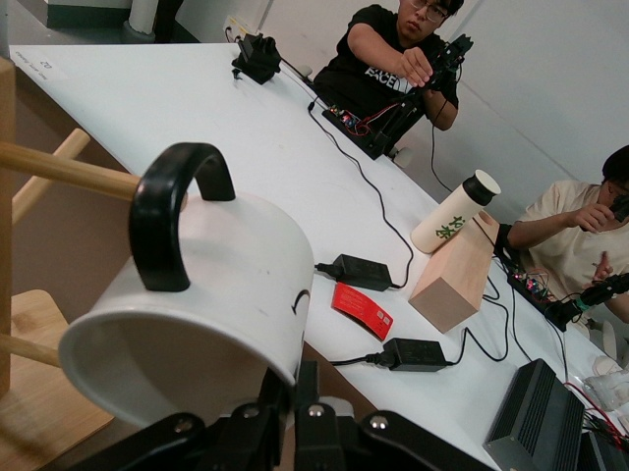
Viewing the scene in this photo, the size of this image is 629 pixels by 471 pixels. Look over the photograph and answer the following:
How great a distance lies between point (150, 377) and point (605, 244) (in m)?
1.59

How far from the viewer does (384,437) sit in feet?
0.34

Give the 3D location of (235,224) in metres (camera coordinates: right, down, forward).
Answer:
(-0.034, -0.006, 0.158)

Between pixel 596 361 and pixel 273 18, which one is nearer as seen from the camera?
pixel 596 361

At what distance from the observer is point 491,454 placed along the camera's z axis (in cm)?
60.2

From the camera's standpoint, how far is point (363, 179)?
945mm

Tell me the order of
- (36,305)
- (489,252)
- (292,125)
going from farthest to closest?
1. (292,125)
2. (489,252)
3. (36,305)

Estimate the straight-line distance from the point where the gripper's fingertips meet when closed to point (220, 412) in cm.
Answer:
4.1

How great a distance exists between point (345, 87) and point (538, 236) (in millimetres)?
882

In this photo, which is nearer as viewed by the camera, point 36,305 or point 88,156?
point 36,305

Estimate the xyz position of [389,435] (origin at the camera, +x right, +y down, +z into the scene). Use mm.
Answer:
(20, 53, 103)

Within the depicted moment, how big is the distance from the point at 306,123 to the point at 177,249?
910 millimetres

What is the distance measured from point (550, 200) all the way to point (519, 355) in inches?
30.46

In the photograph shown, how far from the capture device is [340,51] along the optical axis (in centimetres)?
146.3

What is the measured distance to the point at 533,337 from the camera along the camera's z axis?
90.1 cm

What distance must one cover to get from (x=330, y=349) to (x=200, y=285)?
47.3 centimetres

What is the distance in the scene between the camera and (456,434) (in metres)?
0.60

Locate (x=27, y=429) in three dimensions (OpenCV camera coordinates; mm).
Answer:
(-251, 164, 326)

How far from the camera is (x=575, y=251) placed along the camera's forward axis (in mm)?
1376

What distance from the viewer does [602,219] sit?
3.552ft

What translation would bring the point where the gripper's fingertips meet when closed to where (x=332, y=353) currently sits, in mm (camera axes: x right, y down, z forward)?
(33, 108, 403)

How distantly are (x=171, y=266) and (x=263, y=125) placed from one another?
31.47 inches

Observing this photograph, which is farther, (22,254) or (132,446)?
(22,254)

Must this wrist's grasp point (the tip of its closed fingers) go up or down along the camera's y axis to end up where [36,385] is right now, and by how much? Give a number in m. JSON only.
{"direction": "down", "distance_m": 0.072}

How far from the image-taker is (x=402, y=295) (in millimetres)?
739

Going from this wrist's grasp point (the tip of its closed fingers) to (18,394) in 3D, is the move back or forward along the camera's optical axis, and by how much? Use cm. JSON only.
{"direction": "forward", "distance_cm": 17.3}

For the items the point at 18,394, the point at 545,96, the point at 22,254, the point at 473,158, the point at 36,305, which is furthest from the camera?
the point at 473,158
